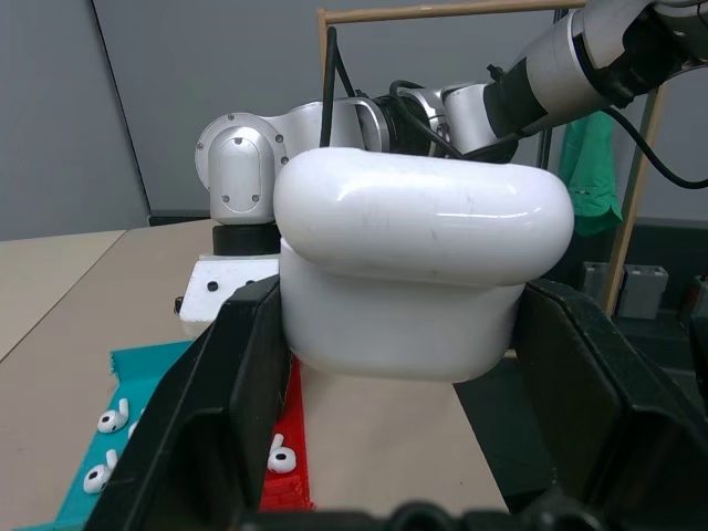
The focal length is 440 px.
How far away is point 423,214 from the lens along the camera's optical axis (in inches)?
2.75

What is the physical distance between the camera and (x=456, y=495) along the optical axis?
23.6 cm

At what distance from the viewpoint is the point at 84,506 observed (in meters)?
0.246

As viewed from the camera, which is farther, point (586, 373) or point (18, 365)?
point (18, 365)

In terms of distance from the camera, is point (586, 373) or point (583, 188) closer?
point (586, 373)

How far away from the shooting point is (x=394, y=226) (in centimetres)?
7.0

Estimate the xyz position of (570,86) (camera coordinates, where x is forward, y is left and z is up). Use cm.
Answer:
(28.3, -14.1, 11.9)

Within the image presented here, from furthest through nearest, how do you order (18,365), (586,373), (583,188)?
1. (583,188)
2. (18,365)
3. (586,373)

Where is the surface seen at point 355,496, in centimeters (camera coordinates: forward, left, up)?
(24.1, 0.0, -12.8)

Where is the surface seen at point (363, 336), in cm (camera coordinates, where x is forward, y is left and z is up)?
(8.7, -0.2, -1.4)

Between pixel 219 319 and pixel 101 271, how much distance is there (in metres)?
0.548

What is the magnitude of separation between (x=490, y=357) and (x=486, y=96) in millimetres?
294

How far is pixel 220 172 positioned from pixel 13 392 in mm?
263

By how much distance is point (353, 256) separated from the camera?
0.073 meters

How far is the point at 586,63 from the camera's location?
0.271 metres

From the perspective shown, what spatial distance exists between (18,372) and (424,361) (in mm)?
420

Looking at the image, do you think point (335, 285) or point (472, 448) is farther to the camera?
point (472, 448)

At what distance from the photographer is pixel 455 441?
0.878 feet

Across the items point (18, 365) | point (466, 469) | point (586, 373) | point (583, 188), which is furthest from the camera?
point (583, 188)

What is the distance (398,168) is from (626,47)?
263 millimetres

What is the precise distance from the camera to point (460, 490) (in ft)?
0.781

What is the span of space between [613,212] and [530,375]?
3.689ft

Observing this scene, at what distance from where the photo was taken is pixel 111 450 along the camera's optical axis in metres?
0.276
